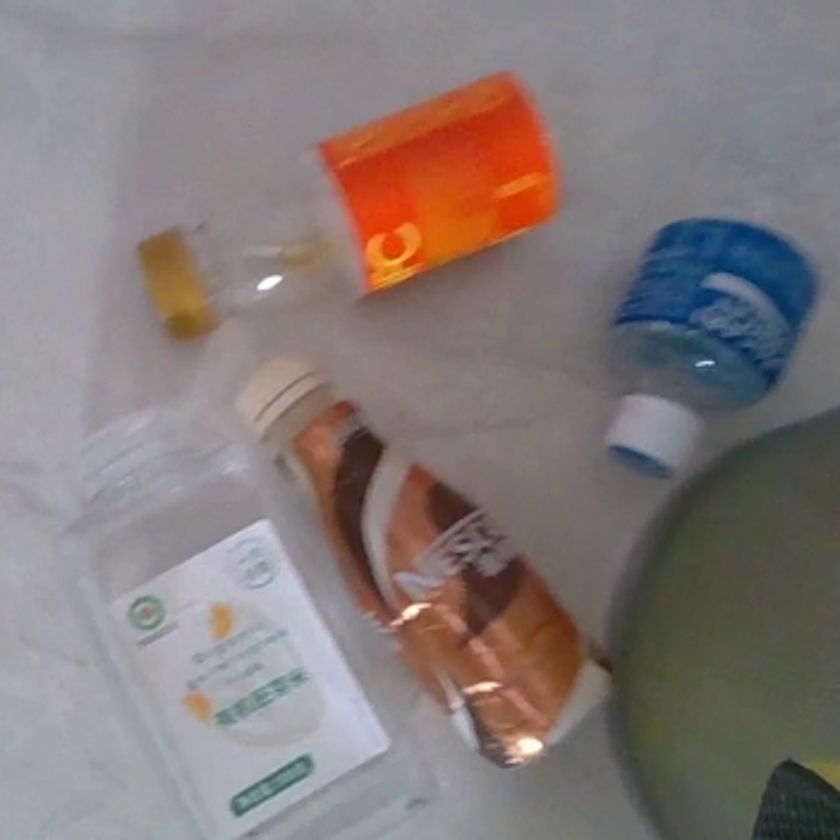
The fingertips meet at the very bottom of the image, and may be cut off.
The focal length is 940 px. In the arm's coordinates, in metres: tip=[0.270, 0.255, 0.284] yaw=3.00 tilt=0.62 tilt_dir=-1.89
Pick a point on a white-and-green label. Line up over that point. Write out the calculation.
White-and-green label: at (247, 688)
Spot straight below the gripper: (223, 671)
Error right in the image ~ 0.008 m
Error up in the image ~ -0.006 m
Image right, in the arm's axes = (cos(yaw), sin(yaw)) = (cos(3.00), sin(3.00)) = (-0.990, 0.141)
Image up, in the arm's axes = (-sin(yaw), cos(yaw)) = (-0.141, -0.990)
Move = error right * image right + error up * image up = 0.008 * (-0.990, 0.141) + (-0.006) * (-0.141, -0.990) = (-0.007, 0.007) m
Goal = tip + move = (0.270, 0.255) + (-0.007, 0.007) = (0.263, 0.262) m
Length of the move = sqrt((-0.007)**2 + 0.007**2) = 0.010 m
Lined up to begin with (within 0.02 m)? 0.010 < 0.02, so yes
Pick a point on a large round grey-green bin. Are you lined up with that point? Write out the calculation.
Large round grey-green bin: at (834, 580)
Spot straight below the gripper: (223, 671)
Error right in the image ~ 0.151 m
Error up in the image ~ 0.026 m
Image right, in the arm's axes = (cos(yaw), sin(yaw)) = (cos(3.00), sin(3.00)) = (-0.990, 0.141)
Image up, in the arm's axes = (-sin(yaw), cos(yaw)) = (-0.141, -0.990)
Move = error right * image right + error up * image up = 0.151 * (-0.990, 0.141) + 0.026 * (-0.141, -0.990) = (-0.153, -0.004) m
Goal = tip + move = (0.270, 0.255) + (-0.153, -0.004) = (0.117, 0.251) m
Length of the move = sqrt((-0.153)**2 + (-0.004)**2) = 0.153 m
Lined up (within 0.02 m)? 0.153 >= 0.02, so no
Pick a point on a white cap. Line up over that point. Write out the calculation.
White cap: at (654, 431)
Spot straight below the gripper: (223, 671)
Error right in the image ~ 0.155 m
Error up in the image ~ 0.082 m
Image right, in the arm's axes = (cos(yaw), sin(yaw)) = (cos(3.00), sin(3.00)) = (-0.990, 0.141)
Image up, in the arm's axes = (-sin(yaw), cos(yaw)) = (-0.141, -0.990)
Move = error right * image right + error up * image up = 0.155 * (-0.990, 0.141) + 0.082 * (-0.141, -0.990) = (-0.165, -0.059) m
Goal = tip + move = (0.270, 0.255) + (-0.165, -0.059) = (0.105, 0.196) m
Length of the move = sqrt((-0.165)**2 + (-0.059)**2) = 0.175 m
Lined up to begin with (within 0.02 m)? 0.175 >= 0.02, so no
